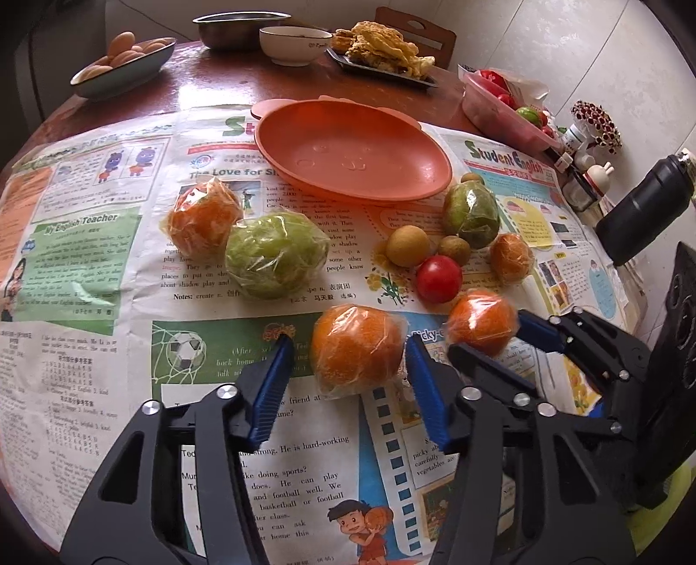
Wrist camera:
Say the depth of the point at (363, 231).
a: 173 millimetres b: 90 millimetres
a
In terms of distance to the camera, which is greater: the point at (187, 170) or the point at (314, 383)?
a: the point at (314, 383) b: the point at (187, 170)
b
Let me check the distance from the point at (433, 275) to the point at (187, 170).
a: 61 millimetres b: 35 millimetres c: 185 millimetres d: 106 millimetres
c
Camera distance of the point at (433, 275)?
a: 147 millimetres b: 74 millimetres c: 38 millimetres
a
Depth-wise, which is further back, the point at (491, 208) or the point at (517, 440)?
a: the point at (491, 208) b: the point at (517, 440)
a
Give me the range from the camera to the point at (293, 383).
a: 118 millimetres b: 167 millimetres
a
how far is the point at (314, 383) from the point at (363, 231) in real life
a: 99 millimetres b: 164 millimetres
a
